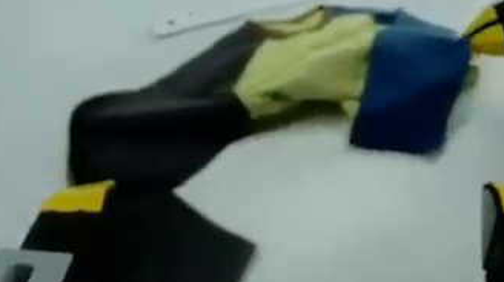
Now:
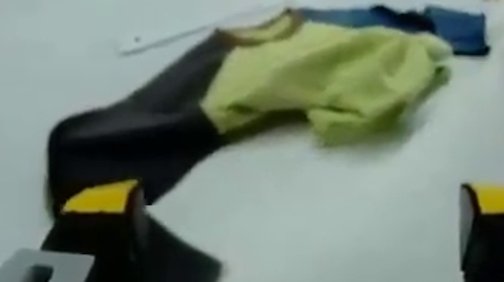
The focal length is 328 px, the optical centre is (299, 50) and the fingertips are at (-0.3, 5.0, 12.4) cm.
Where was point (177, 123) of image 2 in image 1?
[208, 107]
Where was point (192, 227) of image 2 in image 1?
[222, 209]
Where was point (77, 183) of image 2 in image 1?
[101, 162]
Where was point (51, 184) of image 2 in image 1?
[71, 162]
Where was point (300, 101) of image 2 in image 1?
[334, 92]
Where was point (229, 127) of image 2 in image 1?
[262, 114]
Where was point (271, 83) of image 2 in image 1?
[306, 72]
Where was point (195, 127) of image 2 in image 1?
[227, 112]
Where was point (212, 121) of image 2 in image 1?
[246, 106]
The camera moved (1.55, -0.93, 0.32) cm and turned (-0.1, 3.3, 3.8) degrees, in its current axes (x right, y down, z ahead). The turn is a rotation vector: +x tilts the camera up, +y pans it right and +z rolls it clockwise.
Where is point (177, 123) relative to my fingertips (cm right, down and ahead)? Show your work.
Same point in image 1: (208, 107)
Lens distortion: too large to triangulate
Estimated depth ≈ 25.0 cm
Right of the camera ≈ -10.0 cm
Down from the camera ≈ 6.0 cm
From the fingertips = (right, down, depth) - fingertips = (-10.0, 6.0, 25.0) - (-0.3, 5.0, 12.4) = (-9.7, 1.0, 12.6) cm
Would closing now pinch that exact spot? no
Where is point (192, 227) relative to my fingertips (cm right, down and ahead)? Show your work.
Same point in image 1: (222, 209)
Lens distortion: too large to triangulate
Estimated depth ≈ 20.1 cm
Right of the camera ≈ -7.7 cm
Down from the camera ≈ 12.8 cm
From the fingertips = (right, down, depth) - fingertips = (-7.7, 12.8, 20.1) - (-0.3, 5.0, 12.4) = (-7.4, 7.8, 7.7) cm
Would closing now pinch that exact spot? no
